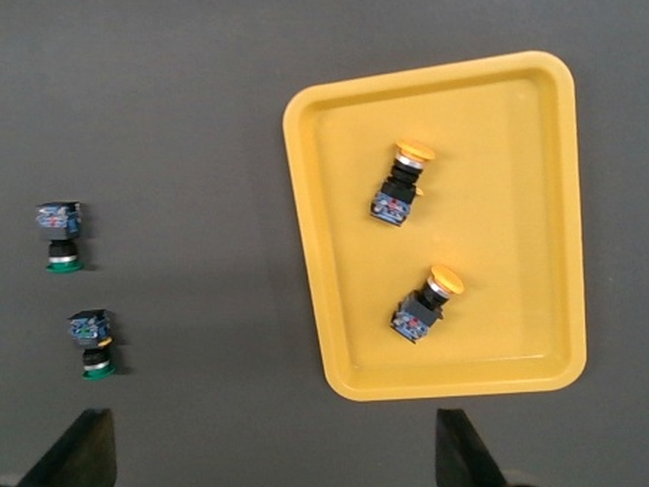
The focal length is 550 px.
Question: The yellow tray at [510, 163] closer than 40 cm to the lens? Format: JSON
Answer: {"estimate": false}

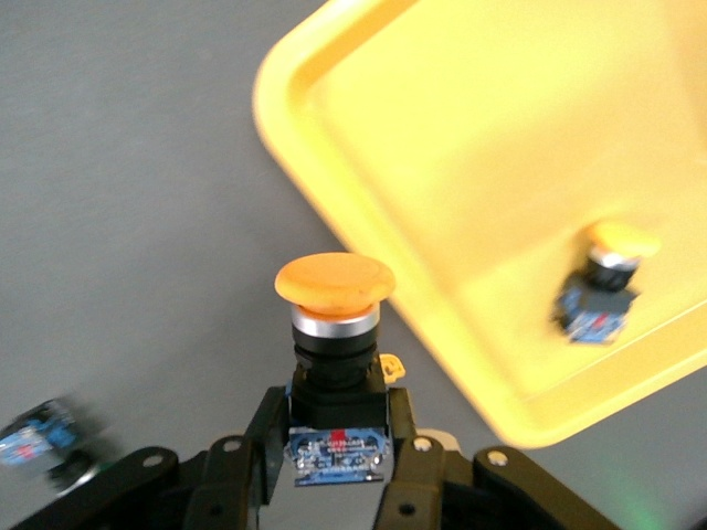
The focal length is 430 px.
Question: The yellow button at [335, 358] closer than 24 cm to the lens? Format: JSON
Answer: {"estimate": true}

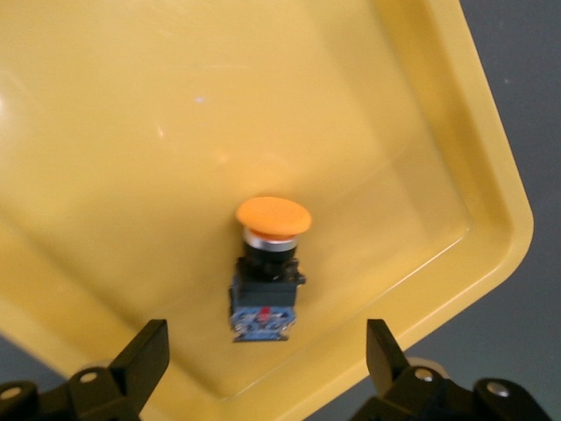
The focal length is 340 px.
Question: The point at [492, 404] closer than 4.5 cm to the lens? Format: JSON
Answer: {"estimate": false}

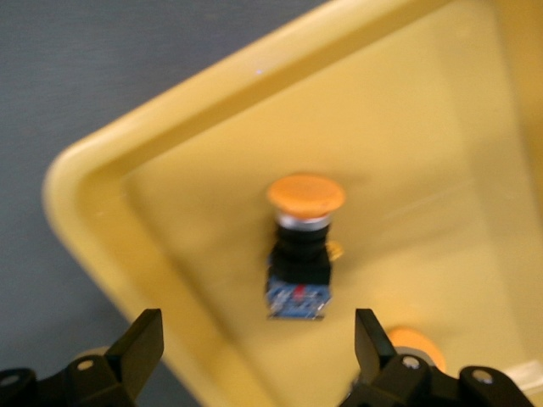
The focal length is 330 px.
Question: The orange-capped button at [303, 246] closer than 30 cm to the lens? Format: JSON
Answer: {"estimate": true}

